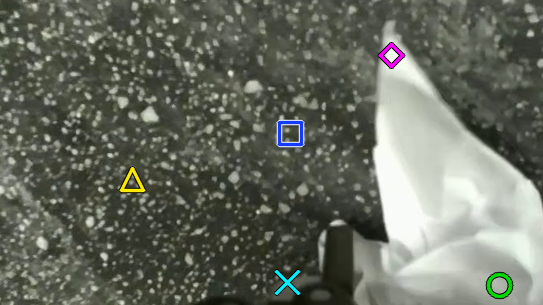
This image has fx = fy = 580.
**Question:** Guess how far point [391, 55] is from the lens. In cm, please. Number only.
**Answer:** 15.5

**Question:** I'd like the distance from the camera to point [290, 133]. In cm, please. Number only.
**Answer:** 17.5

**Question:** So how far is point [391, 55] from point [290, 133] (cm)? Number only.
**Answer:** 3.9

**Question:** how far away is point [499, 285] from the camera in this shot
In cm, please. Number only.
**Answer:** 14.0

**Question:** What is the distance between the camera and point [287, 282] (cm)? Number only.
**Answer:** 18.9

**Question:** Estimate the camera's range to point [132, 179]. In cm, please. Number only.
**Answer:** 20.3

